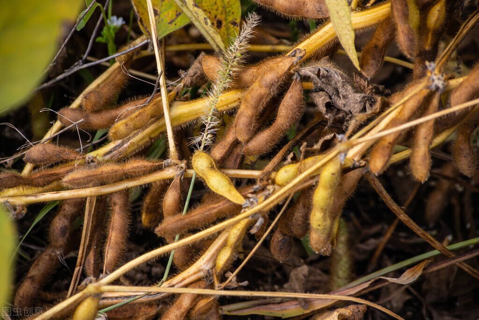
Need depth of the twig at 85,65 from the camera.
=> Roughly 27.1 cm from the viewpoint.
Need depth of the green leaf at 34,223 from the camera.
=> Roughly 25.2 cm from the viewpoint.
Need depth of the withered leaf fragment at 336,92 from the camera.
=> Roughly 24.7 cm from the viewpoint.
